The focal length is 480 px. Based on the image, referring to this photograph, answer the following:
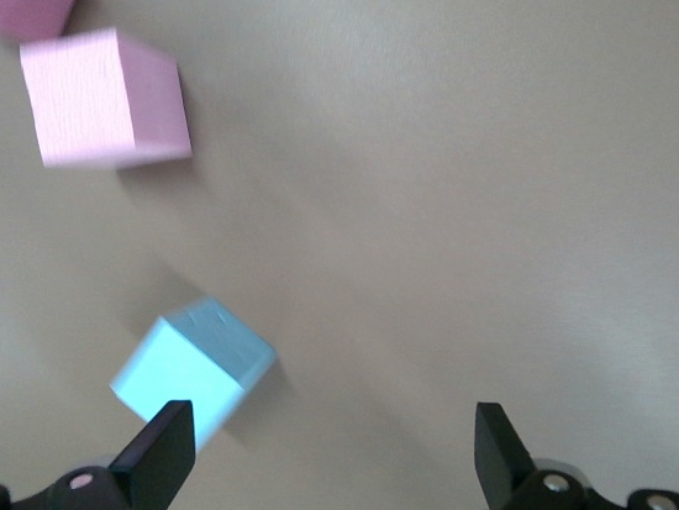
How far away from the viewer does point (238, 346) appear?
12.24 inches

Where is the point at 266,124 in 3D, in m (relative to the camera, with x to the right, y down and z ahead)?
(-0.047, -0.085, 0.313)

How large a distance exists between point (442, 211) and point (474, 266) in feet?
0.132

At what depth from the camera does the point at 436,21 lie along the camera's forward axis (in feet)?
0.926

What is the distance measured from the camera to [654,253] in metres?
0.278

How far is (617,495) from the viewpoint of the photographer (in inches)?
12.06

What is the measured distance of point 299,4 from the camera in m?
0.297

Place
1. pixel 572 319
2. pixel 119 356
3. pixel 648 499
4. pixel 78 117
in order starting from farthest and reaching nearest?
pixel 119 356
pixel 572 319
pixel 78 117
pixel 648 499

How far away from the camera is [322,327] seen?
32.8 centimetres

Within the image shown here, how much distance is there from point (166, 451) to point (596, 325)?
0.860 ft

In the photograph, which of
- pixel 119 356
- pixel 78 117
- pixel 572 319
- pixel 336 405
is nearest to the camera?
pixel 78 117

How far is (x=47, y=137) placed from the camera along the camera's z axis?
0.276m

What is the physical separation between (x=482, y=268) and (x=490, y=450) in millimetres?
183

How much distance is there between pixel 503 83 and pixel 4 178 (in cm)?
35.4

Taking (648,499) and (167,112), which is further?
(167,112)

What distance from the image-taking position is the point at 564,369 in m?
0.300

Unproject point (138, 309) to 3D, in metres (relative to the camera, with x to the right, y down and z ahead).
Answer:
(-0.145, 0.039, 0.353)

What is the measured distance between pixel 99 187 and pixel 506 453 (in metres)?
0.324

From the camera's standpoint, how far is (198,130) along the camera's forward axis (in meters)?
0.323

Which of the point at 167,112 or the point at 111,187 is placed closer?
the point at 167,112

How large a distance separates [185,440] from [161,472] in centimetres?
1.8

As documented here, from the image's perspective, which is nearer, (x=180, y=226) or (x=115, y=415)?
(x=180, y=226)

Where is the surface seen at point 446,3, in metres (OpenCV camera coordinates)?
(0.064, -0.151, 0.280)
